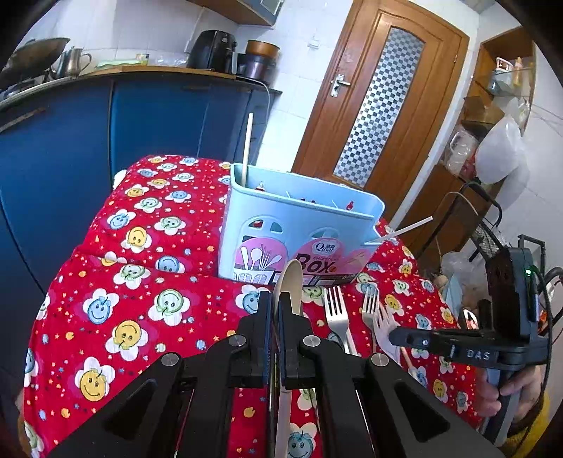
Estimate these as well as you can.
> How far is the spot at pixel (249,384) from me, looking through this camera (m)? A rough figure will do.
That's 0.07 m.
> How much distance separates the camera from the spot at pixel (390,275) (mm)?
339 mm from the camera.
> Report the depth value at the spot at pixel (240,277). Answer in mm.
Depth: 232 mm.
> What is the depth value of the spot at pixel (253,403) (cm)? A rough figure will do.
About 14 cm from the camera.
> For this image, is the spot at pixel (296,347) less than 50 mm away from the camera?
no
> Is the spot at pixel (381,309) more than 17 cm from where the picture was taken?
yes
